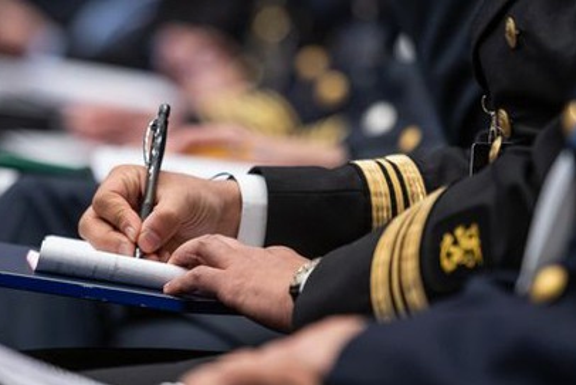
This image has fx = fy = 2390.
Seen from the camera, the blue folder near (23,279) lies at a depth of 202 centimeters.
The vector from the white shirt cuff near (251,208) to the blue folder near (23,279) has a length of 39 centimeters.
